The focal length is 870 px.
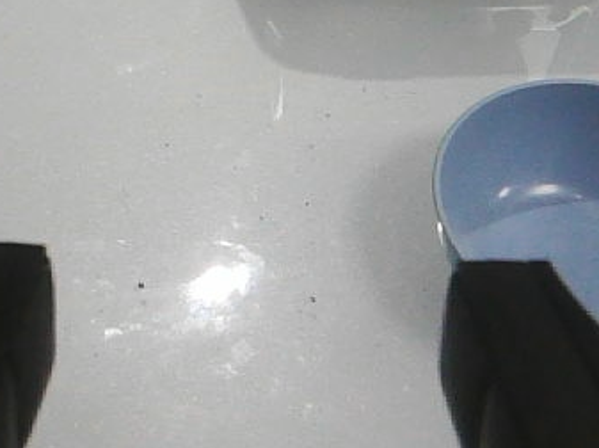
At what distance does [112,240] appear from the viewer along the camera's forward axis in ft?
1.36

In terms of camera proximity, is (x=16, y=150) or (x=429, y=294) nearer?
(x=429, y=294)

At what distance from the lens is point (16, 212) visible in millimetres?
423

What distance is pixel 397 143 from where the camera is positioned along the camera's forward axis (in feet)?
1.48

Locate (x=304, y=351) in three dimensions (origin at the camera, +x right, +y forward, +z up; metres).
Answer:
(0.002, 0.384, -0.054)

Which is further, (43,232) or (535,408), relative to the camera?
(43,232)

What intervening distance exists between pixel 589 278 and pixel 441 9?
191 mm

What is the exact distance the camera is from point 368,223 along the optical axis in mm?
422

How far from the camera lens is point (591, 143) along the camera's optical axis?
1.360 feet

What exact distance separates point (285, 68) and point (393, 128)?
0.07 metres

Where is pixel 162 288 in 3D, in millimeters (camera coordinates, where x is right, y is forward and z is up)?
(-62, 400, -29)

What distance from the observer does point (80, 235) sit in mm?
415

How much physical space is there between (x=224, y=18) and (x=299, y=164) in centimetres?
12.0

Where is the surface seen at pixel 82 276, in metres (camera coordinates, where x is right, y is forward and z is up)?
(-0.099, 0.403, -0.024)

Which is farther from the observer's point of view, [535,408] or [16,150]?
[16,150]

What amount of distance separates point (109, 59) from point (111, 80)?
1.7cm

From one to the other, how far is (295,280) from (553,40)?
21.8 cm

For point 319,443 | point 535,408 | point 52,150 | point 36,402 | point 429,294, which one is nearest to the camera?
point 535,408

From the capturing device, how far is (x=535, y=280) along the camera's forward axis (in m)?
0.11

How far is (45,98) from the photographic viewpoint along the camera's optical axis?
1.529 feet

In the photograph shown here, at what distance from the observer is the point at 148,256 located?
0.41 metres

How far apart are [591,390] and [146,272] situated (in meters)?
0.33

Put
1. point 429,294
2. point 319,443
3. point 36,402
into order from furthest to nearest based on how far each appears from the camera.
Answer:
point 429,294 > point 319,443 > point 36,402
